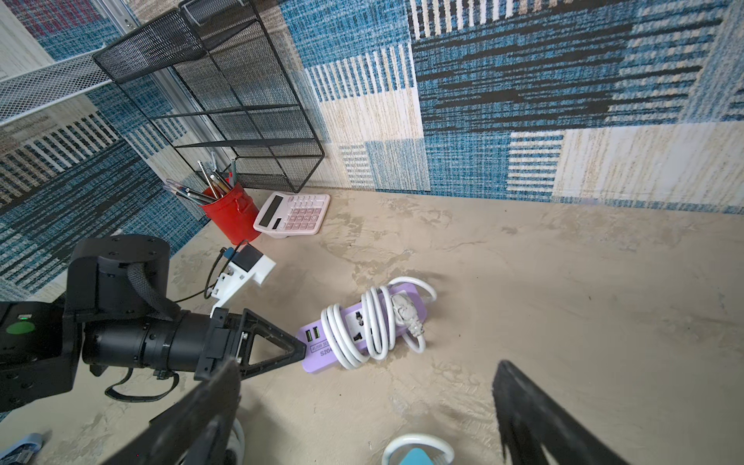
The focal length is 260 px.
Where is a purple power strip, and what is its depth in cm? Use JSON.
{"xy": [321, 357], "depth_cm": 30.4}
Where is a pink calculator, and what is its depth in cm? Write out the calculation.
Location: (290, 215)
Opposite edges: (258, 214), (323, 217)
Span in the image = √((323 - 258)² + (217 - 214)²) = 65 px
Real span ≈ 15.3 cm
Depth = focal length × real span / span in the image = 260 × 15.3 / 65 = 61.2 cm
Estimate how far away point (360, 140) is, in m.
0.551
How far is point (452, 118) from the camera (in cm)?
43.8
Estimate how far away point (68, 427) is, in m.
0.410
